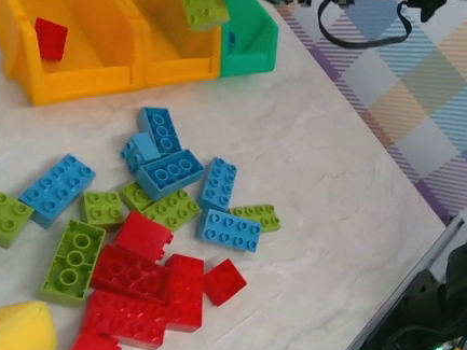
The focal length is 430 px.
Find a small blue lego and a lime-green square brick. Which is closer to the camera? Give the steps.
Small blue lego: pixel (66, 181), depth ≈ 37.0 cm
Lime-green square brick: pixel (178, 208), depth ≈ 43.3 cm
Comparison: 37.0 < 43.3
Answer: small blue lego
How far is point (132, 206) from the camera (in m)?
0.403
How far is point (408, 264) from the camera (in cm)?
61.7
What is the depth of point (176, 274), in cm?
38.0
